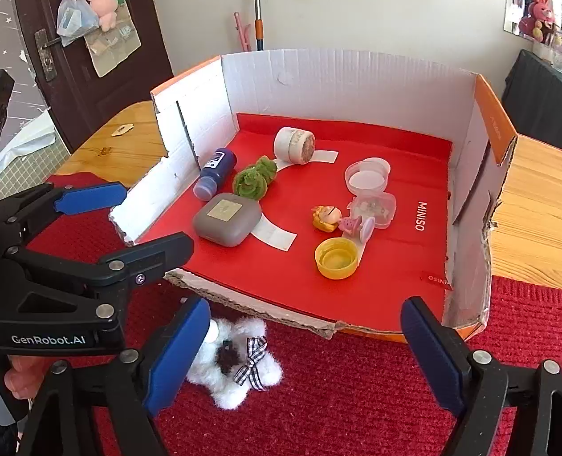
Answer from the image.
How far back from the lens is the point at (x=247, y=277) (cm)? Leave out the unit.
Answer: 19.7
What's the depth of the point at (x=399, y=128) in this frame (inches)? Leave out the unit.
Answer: 9.9
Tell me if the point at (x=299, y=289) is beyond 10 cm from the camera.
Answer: Yes.
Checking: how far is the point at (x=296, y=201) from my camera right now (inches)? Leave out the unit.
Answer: 9.7
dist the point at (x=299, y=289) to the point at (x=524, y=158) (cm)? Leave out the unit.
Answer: 34.8
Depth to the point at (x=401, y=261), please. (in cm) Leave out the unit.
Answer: 18.4
